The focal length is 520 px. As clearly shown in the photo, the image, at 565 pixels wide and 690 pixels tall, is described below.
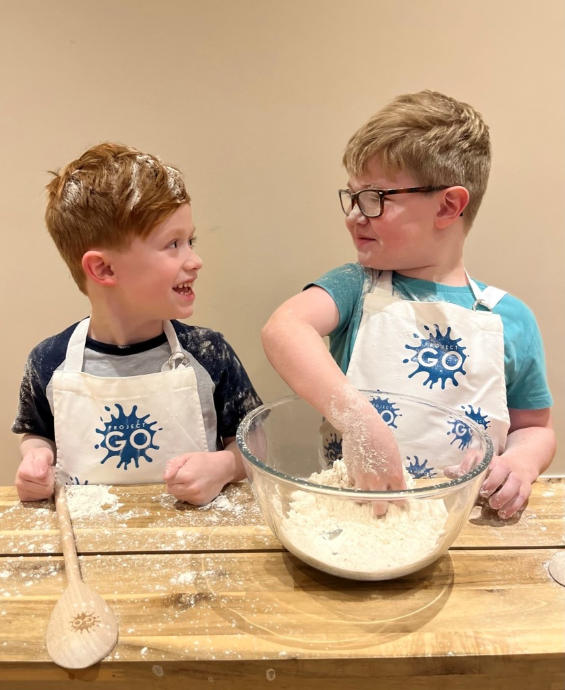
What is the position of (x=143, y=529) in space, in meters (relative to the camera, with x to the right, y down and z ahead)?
(-0.20, 0.27, 0.76)

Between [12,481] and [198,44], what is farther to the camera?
[12,481]

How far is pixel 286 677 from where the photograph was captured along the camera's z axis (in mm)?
547

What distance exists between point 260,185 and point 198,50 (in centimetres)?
34

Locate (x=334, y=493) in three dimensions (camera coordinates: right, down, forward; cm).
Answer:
(6, 16, 56)

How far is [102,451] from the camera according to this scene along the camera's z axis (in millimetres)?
998

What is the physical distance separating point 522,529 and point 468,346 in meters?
0.37

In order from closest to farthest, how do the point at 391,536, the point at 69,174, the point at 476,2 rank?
the point at 391,536, the point at 69,174, the point at 476,2

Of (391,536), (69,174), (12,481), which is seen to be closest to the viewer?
(391,536)

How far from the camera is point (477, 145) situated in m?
1.02

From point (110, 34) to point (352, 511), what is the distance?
1.21 metres

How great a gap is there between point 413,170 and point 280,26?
1.81ft

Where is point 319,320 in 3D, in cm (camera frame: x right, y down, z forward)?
(7, -5, 99)

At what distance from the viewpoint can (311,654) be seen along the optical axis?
54 cm

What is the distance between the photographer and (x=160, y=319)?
3.35ft

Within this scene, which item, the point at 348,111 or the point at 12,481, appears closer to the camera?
the point at 348,111

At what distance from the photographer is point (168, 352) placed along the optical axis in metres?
1.07

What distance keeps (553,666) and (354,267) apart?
0.76m

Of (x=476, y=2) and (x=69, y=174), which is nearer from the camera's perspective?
(x=69, y=174)

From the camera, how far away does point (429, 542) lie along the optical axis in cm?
62

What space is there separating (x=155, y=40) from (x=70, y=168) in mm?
473

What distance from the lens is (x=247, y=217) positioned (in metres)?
1.36

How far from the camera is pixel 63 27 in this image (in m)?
1.22
